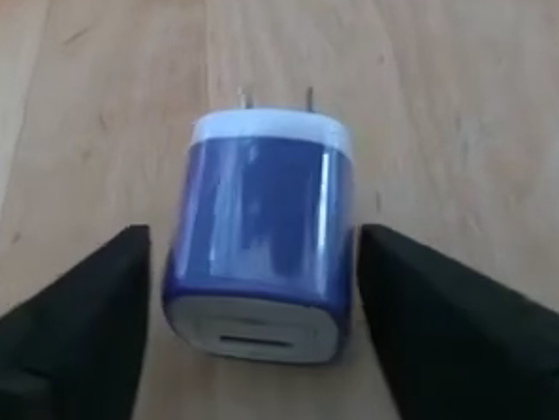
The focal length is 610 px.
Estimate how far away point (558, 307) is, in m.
0.105
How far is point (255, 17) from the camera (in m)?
0.165
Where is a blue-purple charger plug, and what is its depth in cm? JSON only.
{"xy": [260, 236], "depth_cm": 9.0}
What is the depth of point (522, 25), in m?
0.149
